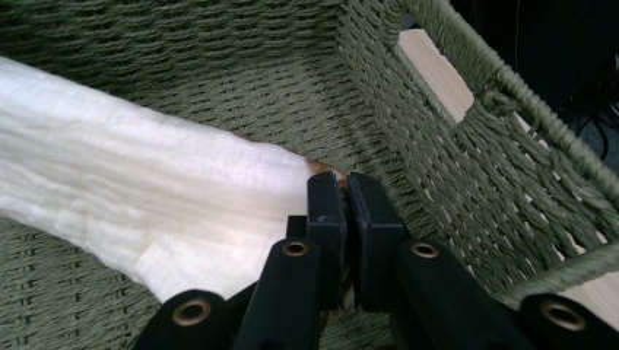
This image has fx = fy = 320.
In this image, point (462, 45) is behind point (552, 134) by roughly 3.0 centimetres.
The distance from the camera to point (591, 242) is 12.1 centimetres.
Measured from the camera, the closer of point (529, 174) and point (56, 143) is point (56, 143).
Point (355, 209) appears at a camera distance of 8.6 centimetres.
The estimated depth of point (583, 228) from the camera is 12.3 centimetres.
